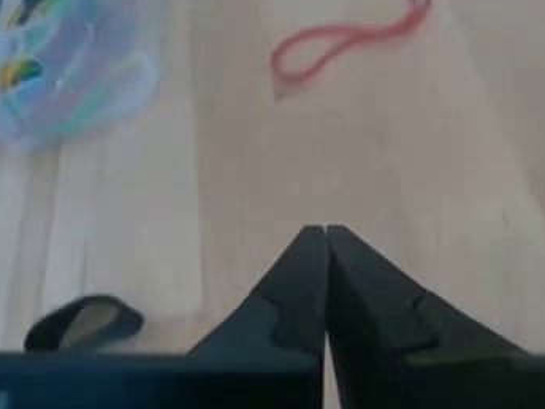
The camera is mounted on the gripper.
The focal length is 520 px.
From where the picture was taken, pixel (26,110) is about 304 millimetres away.
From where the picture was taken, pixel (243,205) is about 240 millimetres away.
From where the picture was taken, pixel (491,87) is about 216 millimetres away.
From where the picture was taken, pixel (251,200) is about 240 millimetres away.
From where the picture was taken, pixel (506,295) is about 180 millimetres away.
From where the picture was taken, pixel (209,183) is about 254 millimetres away.
